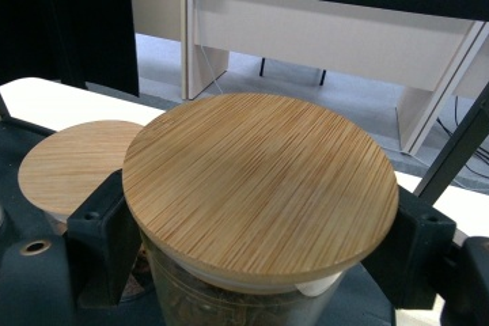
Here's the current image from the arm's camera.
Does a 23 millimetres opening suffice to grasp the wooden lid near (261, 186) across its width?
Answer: No.
